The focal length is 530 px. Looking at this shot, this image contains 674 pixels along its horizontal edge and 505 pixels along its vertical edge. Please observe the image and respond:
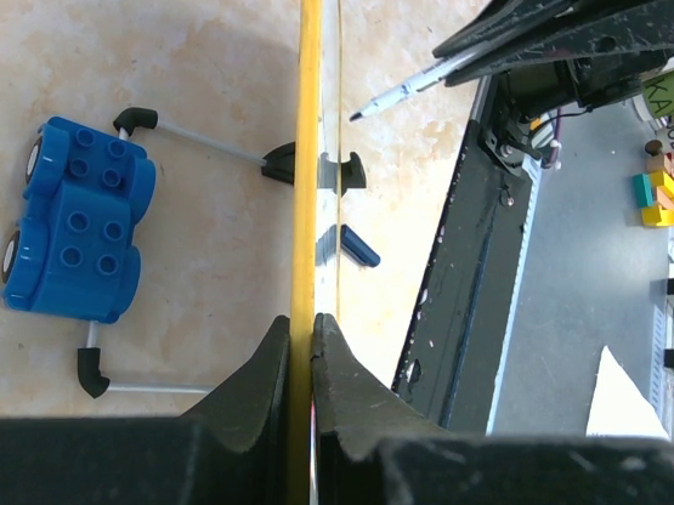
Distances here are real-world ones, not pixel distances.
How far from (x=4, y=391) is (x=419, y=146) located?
0.37 metres

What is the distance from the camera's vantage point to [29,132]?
251 mm

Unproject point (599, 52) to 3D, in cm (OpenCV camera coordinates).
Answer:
(11.9, -9.1, 24.7)

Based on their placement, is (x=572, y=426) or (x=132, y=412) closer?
(x=132, y=412)

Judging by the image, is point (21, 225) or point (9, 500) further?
point (21, 225)

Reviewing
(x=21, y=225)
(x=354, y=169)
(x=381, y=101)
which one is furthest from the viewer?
(x=354, y=169)

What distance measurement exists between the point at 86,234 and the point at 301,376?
6.07 inches

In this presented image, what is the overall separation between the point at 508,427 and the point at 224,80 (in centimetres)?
39.3

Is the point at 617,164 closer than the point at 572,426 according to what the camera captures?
No

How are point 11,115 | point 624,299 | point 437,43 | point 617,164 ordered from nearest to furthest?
point 11,115 < point 437,43 < point 624,299 < point 617,164

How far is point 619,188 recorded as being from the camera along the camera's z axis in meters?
0.79

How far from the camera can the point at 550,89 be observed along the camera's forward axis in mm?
551

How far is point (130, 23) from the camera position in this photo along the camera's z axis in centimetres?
29.8

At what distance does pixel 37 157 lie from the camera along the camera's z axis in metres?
0.23

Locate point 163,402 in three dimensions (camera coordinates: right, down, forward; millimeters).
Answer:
(-95, 82, 278)

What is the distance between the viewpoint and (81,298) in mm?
226

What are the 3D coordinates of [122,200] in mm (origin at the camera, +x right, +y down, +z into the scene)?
(-105, -25, 250)

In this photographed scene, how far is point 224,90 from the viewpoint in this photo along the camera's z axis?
33.7cm

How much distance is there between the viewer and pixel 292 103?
377 mm

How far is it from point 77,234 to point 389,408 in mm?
189

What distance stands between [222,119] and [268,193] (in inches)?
2.21

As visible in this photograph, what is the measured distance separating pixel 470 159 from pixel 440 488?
1.695 ft

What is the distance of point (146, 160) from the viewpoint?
10.49 inches
